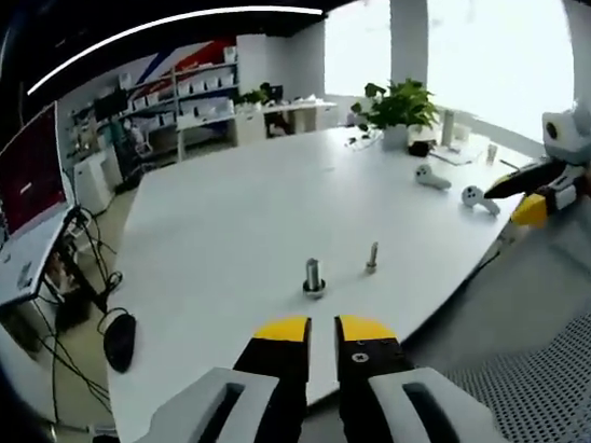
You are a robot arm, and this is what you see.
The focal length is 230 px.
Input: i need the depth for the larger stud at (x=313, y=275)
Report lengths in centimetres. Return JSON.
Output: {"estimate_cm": 33.3}
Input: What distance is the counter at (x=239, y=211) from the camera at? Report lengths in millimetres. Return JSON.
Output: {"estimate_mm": 599}
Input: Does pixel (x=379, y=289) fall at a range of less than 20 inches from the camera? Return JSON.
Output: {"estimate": true}
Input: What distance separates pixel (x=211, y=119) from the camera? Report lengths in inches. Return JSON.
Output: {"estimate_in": 104.7}
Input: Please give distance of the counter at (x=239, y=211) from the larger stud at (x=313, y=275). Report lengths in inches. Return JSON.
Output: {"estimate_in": 13.2}
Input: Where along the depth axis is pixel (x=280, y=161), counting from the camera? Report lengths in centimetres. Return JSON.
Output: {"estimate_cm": 92.0}
